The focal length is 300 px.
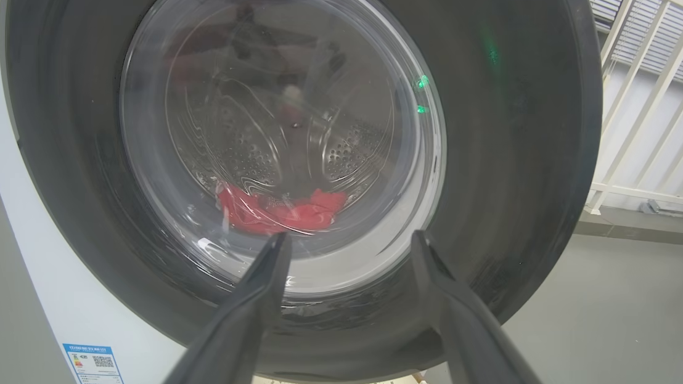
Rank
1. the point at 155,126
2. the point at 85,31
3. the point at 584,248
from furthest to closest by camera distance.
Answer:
the point at 584,248, the point at 155,126, the point at 85,31

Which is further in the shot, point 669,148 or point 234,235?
point 669,148

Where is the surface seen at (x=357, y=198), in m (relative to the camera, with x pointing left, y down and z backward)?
(-0.023, 0.010, -0.410)

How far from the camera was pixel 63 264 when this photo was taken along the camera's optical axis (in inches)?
14.05

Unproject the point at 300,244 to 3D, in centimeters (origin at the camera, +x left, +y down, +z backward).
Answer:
(5.4, 7.1, -40.0)

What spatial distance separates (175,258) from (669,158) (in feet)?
7.206

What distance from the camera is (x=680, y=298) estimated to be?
1.000 m

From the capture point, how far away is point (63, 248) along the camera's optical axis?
348 millimetres

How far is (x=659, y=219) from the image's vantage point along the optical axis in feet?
4.862

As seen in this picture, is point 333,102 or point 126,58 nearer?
point 126,58

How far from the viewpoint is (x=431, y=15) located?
270 millimetres

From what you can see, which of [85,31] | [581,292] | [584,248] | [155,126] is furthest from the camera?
[584,248]

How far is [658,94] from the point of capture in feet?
4.114

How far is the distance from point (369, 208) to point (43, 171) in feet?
1.106

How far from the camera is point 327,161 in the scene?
406 millimetres

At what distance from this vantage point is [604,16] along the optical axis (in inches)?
46.97

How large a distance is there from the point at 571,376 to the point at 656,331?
0.464 meters

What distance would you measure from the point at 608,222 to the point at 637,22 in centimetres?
87.6

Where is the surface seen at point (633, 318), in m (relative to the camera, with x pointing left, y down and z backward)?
(-0.948, 0.408, -0.876)

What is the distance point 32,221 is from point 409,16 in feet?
1.499

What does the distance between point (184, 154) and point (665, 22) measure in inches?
73.49

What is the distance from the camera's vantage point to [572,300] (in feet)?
3.043

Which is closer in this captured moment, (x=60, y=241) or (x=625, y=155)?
(x=60, y=241)
